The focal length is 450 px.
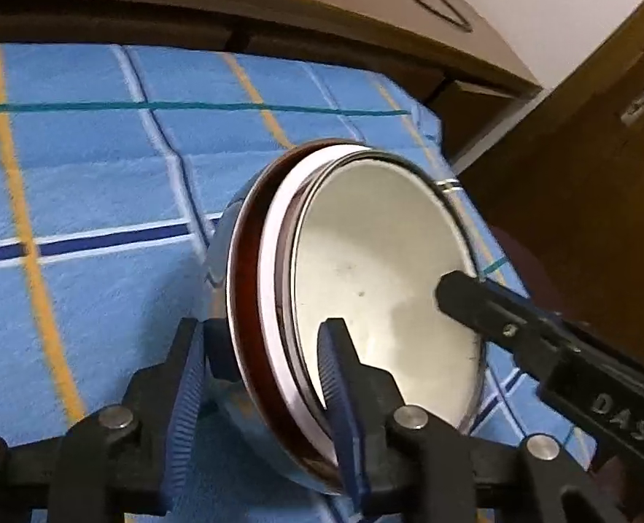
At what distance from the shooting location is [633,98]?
799 mm

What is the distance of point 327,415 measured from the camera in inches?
4.36

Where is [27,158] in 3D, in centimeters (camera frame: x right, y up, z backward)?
(-12.6, 4.2, -15.9)

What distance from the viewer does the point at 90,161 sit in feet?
0.59

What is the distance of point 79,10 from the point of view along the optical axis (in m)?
0.21

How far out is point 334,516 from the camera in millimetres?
173

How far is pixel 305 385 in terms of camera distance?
110 millimetres

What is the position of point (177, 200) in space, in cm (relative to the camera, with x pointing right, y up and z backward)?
(-6.7, 2.8, -20.0)

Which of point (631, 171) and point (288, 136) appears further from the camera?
point (631, 171)

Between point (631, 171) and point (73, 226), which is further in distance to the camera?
point (631, 171)

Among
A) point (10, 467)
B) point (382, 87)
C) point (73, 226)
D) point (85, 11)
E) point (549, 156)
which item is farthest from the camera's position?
point (549, 156)

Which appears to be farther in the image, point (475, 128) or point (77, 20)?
point (475, 128)

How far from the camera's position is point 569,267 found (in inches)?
39.17

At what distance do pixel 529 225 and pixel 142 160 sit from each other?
1.05m

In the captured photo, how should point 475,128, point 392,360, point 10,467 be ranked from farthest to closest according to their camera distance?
1. point 475,128
2. point 392,360
3. point 10,467

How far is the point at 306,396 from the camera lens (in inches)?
4.33

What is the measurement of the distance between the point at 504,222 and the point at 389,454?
1.13m

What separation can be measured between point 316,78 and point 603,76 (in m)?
0.68

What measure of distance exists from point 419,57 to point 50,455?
0.52m

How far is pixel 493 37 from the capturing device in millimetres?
749

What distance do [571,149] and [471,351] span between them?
980 mm

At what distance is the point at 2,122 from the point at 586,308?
1.17 meters

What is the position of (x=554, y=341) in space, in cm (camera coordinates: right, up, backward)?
(7.8, -2.8, -13.4)
